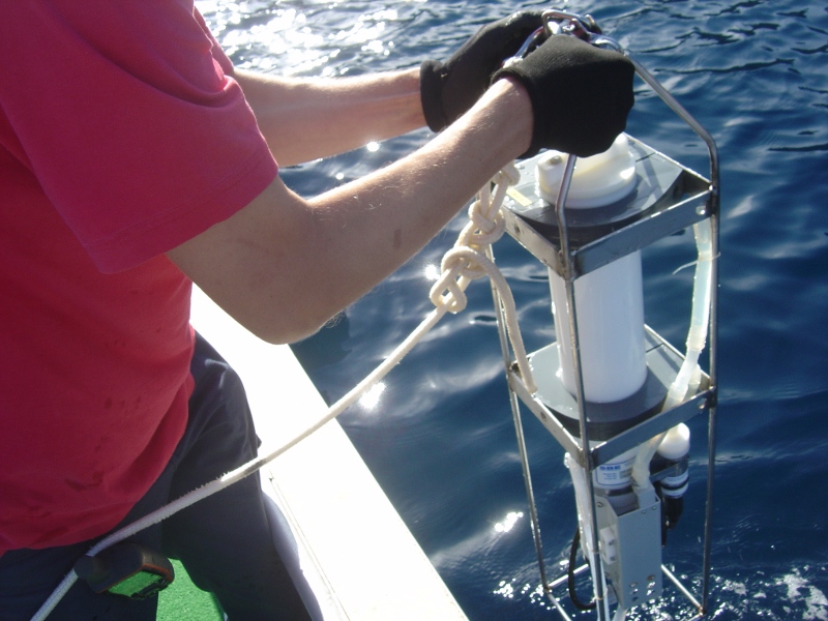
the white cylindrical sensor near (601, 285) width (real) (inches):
3.5
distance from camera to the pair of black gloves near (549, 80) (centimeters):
108.8
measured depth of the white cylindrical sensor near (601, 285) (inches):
47.2
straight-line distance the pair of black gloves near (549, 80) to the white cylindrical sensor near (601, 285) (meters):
0.220
